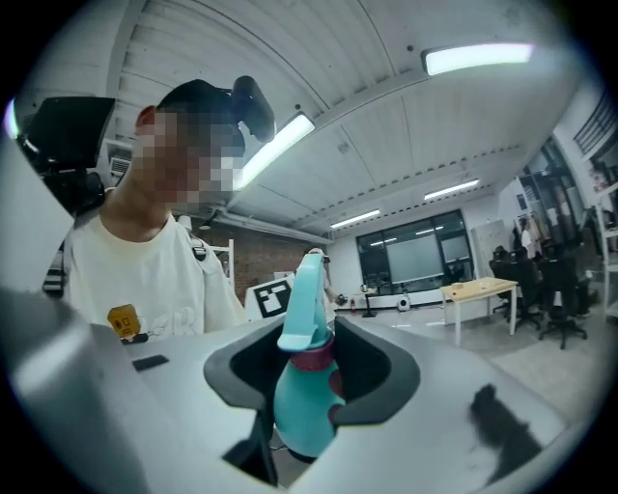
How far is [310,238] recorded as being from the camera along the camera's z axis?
15.046ft

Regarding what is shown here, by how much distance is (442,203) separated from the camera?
11.589 feet

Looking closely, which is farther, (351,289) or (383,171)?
(351,289)

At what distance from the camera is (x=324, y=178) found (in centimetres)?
243.6

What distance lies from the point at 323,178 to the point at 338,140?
2.615ft

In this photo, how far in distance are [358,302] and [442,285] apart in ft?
9.076

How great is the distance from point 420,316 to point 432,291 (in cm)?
119.1

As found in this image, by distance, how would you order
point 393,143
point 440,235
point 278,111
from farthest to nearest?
point 440,235 > point 393,143 > point 278,111

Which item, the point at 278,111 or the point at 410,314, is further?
the point at 410,314

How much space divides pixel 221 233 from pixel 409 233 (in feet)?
17.396

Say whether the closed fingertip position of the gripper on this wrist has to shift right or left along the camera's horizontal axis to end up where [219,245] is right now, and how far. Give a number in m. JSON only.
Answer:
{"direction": "left", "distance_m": 1.770}

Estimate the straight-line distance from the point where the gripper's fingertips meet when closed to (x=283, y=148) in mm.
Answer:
1542

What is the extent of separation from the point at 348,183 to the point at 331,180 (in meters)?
0.364

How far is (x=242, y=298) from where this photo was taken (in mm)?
2676

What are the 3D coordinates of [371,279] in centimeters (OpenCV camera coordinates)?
(207.7, 116.2, 486.4)

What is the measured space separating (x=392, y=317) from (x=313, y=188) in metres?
3.805

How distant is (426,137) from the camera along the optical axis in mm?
1487

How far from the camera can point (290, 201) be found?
3038 millimetres

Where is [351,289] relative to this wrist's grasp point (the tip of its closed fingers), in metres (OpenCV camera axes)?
(1.417, 1.533, 4.983)

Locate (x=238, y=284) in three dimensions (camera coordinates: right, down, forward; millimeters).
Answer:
(-1467, 752, 2670)

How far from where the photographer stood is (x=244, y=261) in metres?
2.913

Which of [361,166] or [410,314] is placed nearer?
[361,166]

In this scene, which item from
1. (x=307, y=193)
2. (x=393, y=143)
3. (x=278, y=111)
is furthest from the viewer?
(x=307, y=193)

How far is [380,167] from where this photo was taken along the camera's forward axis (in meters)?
2.202

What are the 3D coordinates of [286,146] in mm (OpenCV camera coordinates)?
(-246, -959, 1228)

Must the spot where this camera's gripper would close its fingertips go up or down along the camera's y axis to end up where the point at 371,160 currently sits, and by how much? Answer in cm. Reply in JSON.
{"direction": "up", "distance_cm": 141.5}

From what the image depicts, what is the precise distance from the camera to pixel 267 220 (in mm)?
3836
